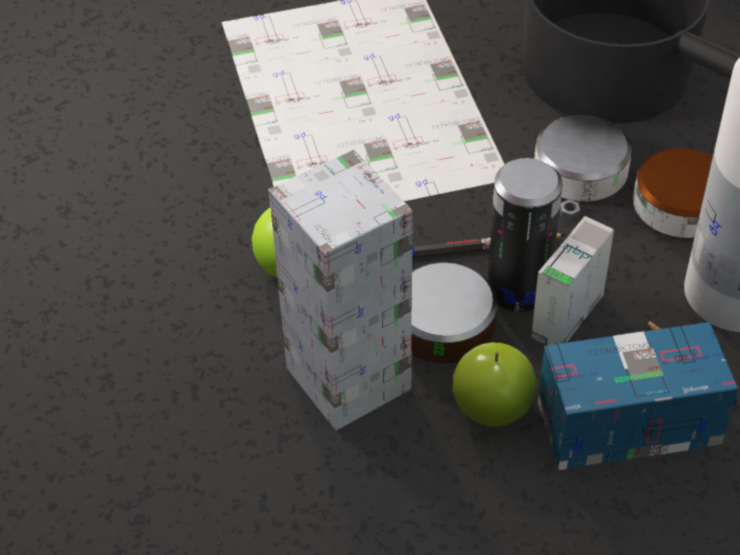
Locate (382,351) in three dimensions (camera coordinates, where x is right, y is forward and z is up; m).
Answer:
(0.009, 1.060, -0.056)

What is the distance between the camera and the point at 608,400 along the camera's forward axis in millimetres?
1021

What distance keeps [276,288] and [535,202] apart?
249 millimetres

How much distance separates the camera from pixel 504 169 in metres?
1.094

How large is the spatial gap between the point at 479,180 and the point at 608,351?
0.278 meters

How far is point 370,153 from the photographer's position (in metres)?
1.302

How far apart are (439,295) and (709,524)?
27.7 cm

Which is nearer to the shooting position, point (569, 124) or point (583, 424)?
point (583, 424)

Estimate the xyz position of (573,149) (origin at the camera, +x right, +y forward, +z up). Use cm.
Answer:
(18.1, 125.1, 11.4)

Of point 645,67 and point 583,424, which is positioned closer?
point 583,424

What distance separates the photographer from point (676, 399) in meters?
1.022

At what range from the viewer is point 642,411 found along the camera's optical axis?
1.027 metres

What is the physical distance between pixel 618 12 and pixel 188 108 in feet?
1.466

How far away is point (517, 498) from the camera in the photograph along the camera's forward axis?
1053 millimetres

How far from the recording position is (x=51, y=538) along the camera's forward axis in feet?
3.402

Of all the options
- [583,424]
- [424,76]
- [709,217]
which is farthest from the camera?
[424,76]

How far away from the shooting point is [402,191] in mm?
1269
